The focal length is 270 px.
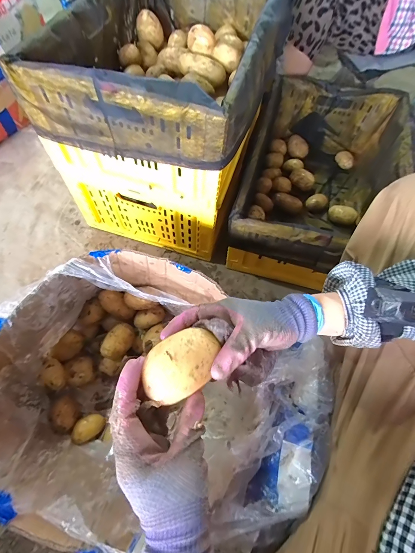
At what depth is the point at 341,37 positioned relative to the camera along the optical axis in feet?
2.672

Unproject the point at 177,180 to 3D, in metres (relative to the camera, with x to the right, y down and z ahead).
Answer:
(-0.063, -0.201, 0.555)

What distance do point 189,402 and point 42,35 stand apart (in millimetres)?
655

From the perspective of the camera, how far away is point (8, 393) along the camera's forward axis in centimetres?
46.5

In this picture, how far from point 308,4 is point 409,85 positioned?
1161mm

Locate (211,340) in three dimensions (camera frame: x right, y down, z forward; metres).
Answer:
(0.003, 0.066, 0.274)

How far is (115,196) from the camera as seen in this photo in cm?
65.5

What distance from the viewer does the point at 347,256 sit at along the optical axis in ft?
1.379

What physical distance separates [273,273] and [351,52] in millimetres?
788

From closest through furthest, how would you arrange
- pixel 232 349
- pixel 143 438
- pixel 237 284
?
1. pixel 143 438
2. pixel 232 349
3. pixel 237 284

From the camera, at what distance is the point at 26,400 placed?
0.500m

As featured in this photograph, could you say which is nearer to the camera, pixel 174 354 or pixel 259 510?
pixel 174 354

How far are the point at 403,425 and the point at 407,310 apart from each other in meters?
0.155

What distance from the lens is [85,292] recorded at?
568 mm

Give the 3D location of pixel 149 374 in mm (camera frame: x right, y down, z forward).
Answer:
(-54, 90, 242)

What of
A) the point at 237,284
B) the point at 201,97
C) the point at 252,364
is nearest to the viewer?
the point at 252,364

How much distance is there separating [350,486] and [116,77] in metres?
0.624

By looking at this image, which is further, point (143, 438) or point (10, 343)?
point (10, 343)

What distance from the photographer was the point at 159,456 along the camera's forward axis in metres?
0.223

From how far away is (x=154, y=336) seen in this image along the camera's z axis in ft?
1.906

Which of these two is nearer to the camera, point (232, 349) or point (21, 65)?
point (232, 349)

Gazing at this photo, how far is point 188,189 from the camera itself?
0.564 metres

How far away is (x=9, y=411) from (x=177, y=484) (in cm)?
41.7
